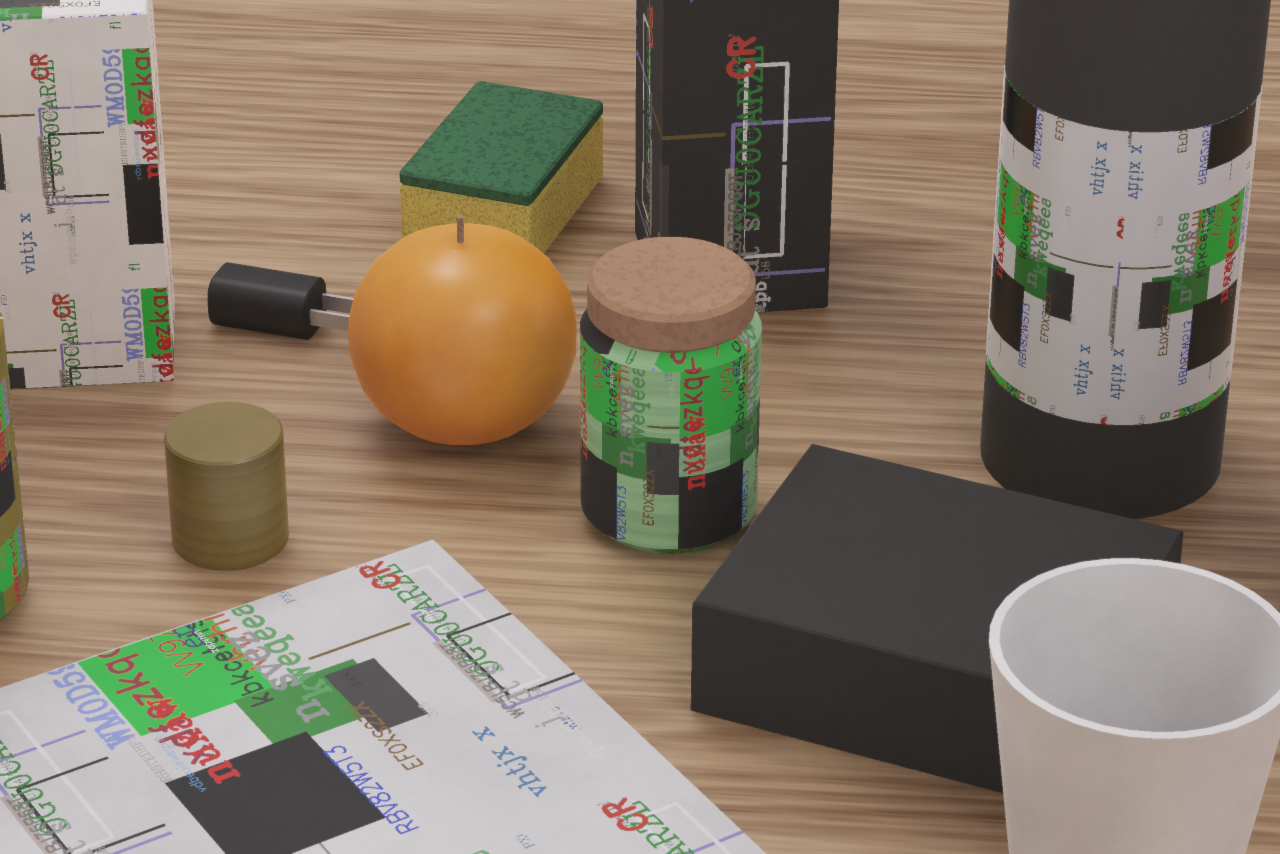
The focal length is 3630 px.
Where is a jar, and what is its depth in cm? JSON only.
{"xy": [670, 394], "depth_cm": 123.1}
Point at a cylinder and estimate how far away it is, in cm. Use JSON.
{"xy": [226, 485], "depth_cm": 124.3}
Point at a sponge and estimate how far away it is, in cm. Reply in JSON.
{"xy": [506, 163], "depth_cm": 144.2}
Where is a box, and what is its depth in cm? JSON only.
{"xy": [885, 608], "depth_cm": 116.7}
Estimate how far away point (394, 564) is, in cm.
126.6
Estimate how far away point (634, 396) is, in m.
1.23
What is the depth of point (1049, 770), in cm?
103.9
